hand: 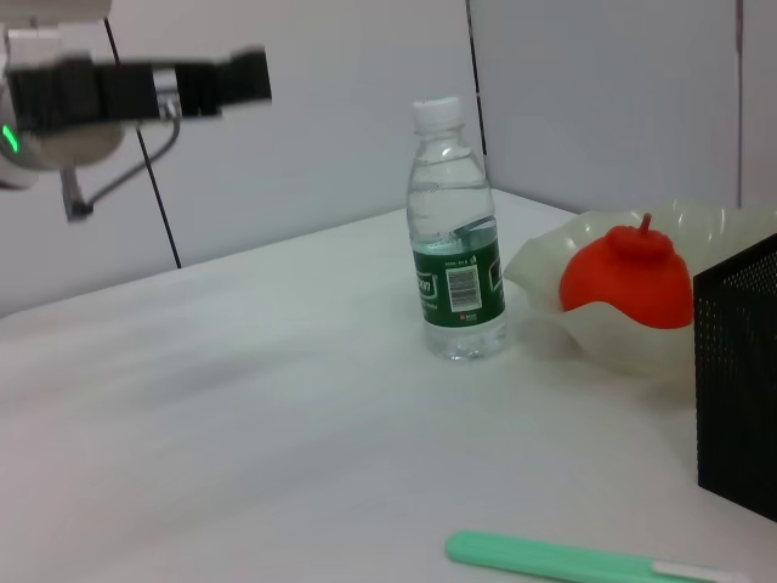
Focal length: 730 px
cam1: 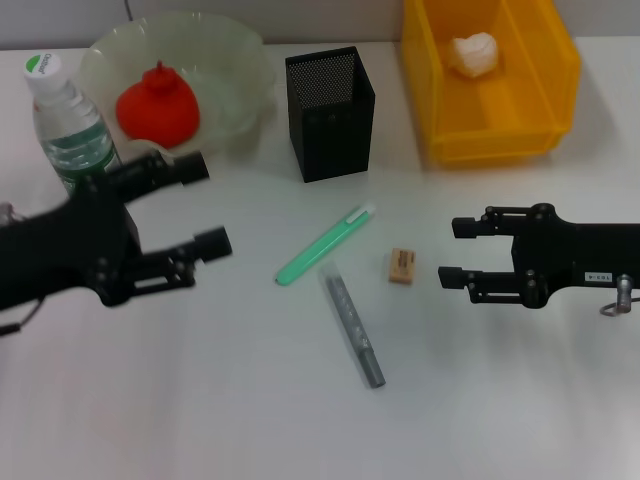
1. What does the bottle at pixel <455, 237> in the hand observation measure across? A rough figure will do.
Approx. 6 centimetres
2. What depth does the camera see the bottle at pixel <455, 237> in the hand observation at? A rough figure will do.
Approx. 48 centimetres
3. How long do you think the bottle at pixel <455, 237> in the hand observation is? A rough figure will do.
Approx. 18 centimetres
